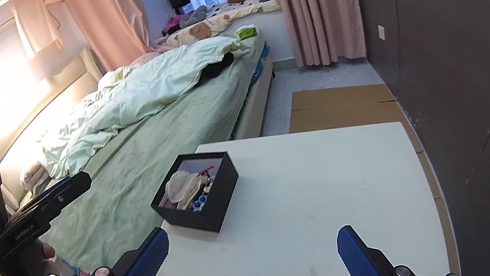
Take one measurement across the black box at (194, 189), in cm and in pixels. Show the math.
Physical size ≈ 13.1 cm
Opposite edges: (182, 226), (208, 152)
Size in pixels = √((208 − 182)² + (226 − 152)²) = 78 px
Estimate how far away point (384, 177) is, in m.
0.275
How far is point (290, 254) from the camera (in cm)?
25.5
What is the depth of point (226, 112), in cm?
67.0
